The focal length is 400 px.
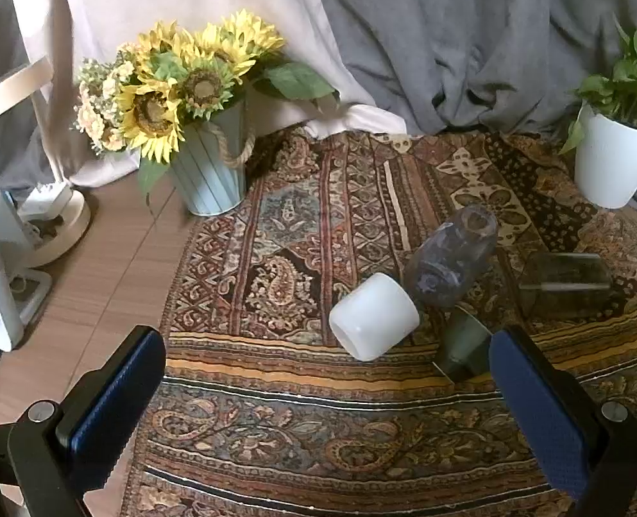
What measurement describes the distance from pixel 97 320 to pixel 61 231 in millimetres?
191

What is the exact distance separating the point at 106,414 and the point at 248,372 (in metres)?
0.313

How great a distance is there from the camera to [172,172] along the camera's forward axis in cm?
50.0

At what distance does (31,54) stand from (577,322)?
89.6 cm

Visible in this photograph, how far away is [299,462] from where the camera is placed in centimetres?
30.8

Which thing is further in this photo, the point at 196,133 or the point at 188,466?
the point at 196,133

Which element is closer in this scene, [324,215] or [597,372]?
[597,372]

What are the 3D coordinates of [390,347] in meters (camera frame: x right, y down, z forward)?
(0.067, 0.084, 0.359)

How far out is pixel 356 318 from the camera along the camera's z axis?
1.128ft

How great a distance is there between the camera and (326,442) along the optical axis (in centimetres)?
32.0

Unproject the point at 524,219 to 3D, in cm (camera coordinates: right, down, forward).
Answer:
(28.5, -4.8, 49.1)

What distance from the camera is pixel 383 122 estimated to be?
0.622 metres

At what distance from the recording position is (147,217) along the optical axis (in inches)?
22.81

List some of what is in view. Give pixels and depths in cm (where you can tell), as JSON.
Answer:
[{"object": "white plant pot", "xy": [614, 160], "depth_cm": 41.8}, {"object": "sunflower bucket", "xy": [210, 166], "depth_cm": 49.4}, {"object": "patterned cloth", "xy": [332, 455], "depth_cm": 31.0}, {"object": "white cup", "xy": [374, 317], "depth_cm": 34.4}, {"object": "bluish clear glass", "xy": [451, 259]}, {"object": "square dark glass", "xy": [563, 285]}]

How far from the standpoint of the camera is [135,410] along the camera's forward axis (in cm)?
8.9

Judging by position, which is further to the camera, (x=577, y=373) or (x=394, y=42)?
(x=394, y=42)

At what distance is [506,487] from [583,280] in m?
0.215

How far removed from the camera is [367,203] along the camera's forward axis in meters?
0.549
